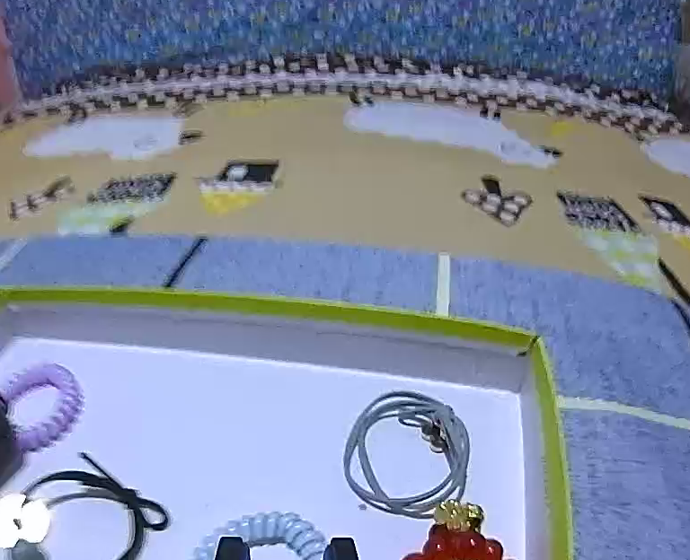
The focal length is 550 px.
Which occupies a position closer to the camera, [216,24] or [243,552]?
[243,552]

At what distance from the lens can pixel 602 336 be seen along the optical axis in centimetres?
27.7

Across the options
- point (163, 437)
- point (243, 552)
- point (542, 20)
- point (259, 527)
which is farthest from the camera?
point (542, 20)

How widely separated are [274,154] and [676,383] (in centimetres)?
58.6

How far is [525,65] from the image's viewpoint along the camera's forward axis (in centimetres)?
121.1

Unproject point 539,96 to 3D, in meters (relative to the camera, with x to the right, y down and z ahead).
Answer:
(0.416, -0.412, 1.100)

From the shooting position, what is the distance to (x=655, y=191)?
27.48 inches

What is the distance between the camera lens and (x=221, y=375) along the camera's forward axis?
0.243 metres

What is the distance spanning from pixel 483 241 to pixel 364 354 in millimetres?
306

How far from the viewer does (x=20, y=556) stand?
14.8cm

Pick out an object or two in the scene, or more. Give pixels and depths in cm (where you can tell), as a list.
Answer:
- green-rimmed tray (556, 444): 17.6 cm
- grey cord (356, 458)
- table (664, 534): 17.2 cm
- black cord bracelet (98, 534)

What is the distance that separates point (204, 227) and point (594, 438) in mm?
415

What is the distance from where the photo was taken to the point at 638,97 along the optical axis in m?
1.196

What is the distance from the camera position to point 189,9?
3.876 ft

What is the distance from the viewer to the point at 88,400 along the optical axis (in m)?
0.230

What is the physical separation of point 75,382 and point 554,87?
4.018 ft

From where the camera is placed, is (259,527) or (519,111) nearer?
(259,527)

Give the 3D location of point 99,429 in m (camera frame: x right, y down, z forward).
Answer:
(-0.105, 0.061, 0.214)
